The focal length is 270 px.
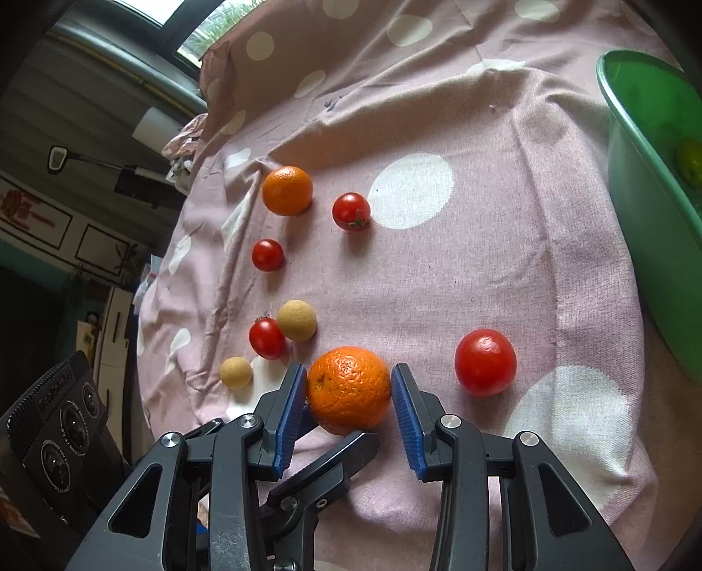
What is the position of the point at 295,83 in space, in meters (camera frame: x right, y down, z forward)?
(-0.099, -0.399, 0.371)

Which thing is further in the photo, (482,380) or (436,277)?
(436,277)

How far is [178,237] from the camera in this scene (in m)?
0.411

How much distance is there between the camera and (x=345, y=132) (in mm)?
213

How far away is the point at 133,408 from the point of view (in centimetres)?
146.4

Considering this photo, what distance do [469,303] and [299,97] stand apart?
42.8 centimetres

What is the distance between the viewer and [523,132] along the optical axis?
0.119 metres

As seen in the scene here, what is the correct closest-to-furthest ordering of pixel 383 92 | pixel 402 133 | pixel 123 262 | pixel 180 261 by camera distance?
pixel 402 133
pixel 383 92
pixel 180 261
pixel 123 262

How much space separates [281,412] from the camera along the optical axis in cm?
8.4

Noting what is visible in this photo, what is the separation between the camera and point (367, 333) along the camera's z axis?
165 mm

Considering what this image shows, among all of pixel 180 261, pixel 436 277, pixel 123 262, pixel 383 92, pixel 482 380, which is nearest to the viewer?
pixel 482 380

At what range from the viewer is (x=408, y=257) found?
16.5 cm

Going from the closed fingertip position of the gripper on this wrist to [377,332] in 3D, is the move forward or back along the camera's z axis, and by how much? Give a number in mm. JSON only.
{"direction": "forward", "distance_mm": 32}

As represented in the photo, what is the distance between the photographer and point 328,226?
0.706 ft

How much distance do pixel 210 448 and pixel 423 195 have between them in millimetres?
186

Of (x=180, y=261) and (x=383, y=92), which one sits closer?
(x=383, y=92)

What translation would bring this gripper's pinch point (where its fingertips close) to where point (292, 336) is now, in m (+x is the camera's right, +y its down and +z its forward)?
(-0.039, -0.013, 0.049)

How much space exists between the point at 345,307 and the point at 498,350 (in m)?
0.105

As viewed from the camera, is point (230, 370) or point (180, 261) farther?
point (180, 261)

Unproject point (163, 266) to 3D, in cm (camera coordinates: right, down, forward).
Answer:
(-34.3, -6.5, 41.1)

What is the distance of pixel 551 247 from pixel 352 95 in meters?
0.242

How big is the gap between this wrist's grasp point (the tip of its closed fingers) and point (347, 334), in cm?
4.6

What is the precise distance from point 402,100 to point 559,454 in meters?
0.255

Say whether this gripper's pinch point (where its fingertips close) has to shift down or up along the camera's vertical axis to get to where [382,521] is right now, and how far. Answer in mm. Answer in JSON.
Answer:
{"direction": "down", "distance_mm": 59}

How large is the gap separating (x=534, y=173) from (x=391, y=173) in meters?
0.112

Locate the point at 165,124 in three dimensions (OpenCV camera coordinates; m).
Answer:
(-0.753, -0.721, 0.731)

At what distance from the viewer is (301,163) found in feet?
0.820
